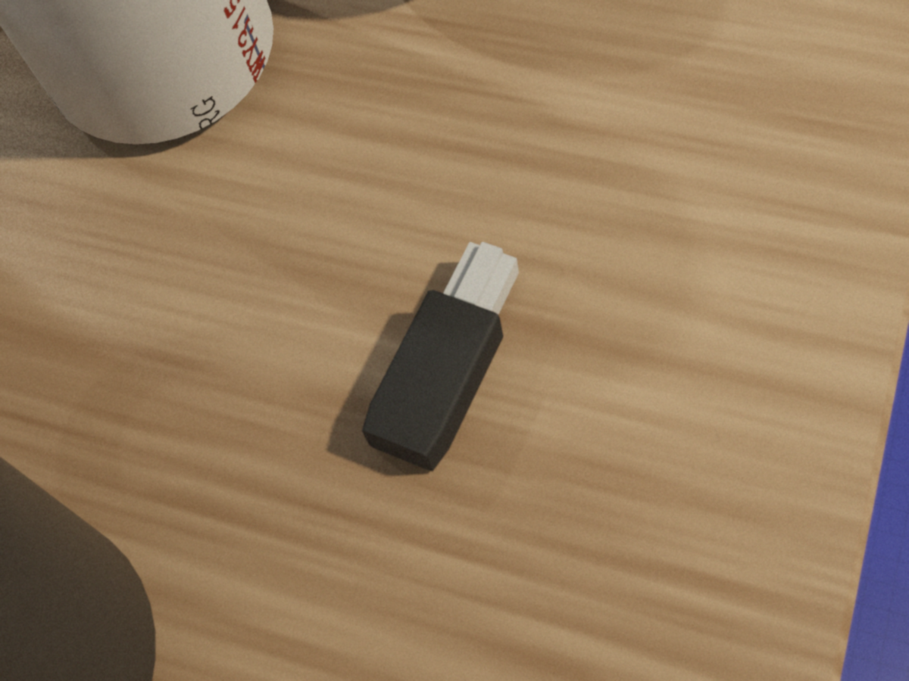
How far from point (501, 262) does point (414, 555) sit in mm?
67

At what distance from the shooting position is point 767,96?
0.980 feet

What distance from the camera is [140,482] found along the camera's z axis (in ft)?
0.903

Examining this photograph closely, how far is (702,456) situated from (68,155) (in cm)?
17.4

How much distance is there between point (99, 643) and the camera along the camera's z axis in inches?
9.06

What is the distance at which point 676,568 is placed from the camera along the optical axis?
253 mm

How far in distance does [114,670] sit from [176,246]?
0.106m

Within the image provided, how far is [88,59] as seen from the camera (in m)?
0.277

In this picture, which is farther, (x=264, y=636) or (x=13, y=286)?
(x=13, y=286)

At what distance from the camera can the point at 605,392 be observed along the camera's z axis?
0.271 m

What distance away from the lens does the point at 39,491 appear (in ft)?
0.749

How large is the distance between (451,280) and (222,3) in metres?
0.083

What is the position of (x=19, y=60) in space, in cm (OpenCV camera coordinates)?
(-11.5, -7.4, 33.1)

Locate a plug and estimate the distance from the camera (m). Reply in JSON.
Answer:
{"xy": [442, 361], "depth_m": 0.266}

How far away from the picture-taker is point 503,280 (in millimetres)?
275

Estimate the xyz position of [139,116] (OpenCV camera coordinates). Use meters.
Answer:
(-0.075, -0.053, 0.297)

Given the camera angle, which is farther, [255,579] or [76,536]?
[255,579]

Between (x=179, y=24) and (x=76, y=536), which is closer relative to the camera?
(x=76, y=536)
